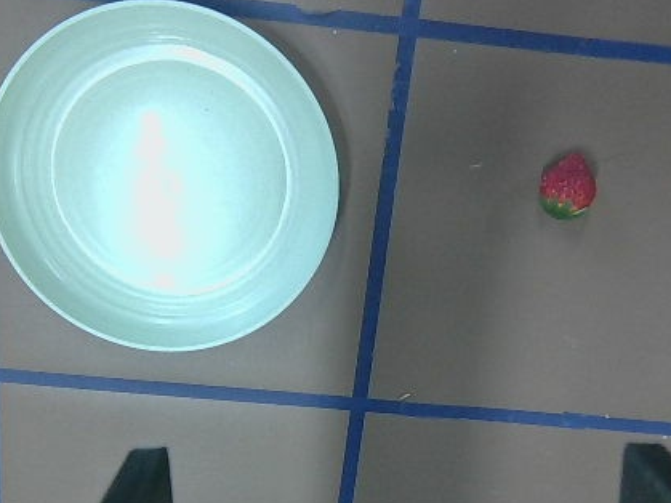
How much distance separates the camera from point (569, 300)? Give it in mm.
471
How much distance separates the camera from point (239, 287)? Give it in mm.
449
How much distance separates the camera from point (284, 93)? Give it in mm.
417
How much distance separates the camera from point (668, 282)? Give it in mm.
469
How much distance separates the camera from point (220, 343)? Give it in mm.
443
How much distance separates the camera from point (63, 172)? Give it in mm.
431
